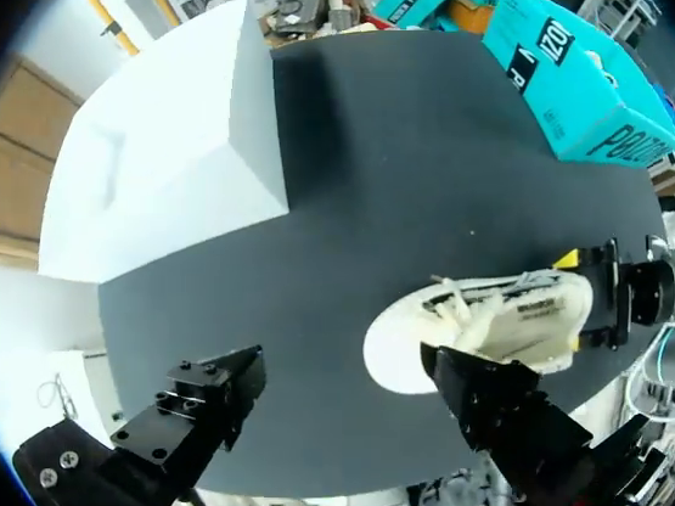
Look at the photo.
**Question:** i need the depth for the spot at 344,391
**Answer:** Approx. 24.2 centimeters

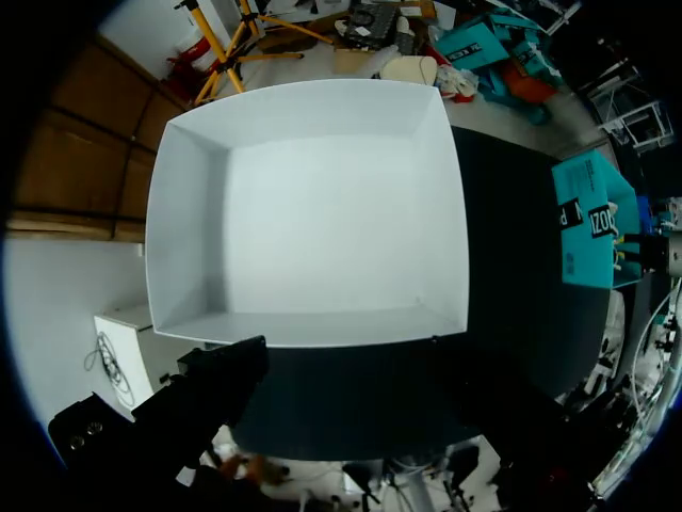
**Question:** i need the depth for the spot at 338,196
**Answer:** Approx. 34.1 centimeters

